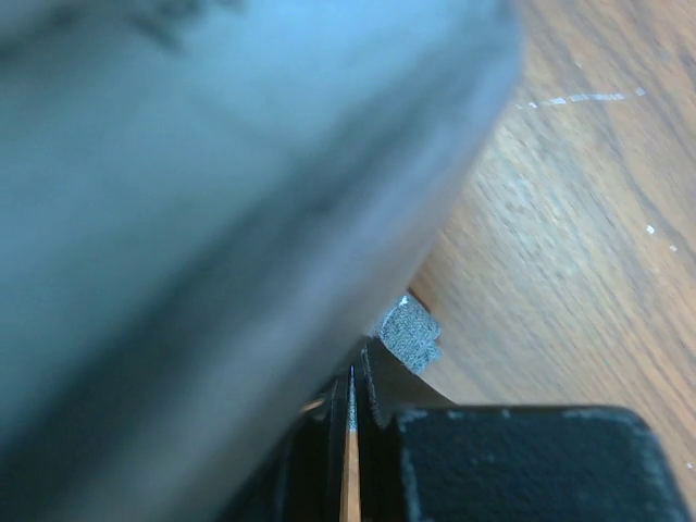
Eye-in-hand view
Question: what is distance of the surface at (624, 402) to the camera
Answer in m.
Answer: Its depth is about 0.188 meters.

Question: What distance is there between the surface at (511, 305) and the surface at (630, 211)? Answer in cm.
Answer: Looks like 5.8 centimeters.

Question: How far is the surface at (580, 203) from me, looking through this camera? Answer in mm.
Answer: 168 millimeters or so.

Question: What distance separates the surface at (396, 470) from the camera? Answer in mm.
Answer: Looks like 38 millimeters.

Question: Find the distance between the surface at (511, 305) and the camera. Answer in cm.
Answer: That's 18.3 centimeters.

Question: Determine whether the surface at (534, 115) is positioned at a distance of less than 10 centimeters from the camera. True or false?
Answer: False.

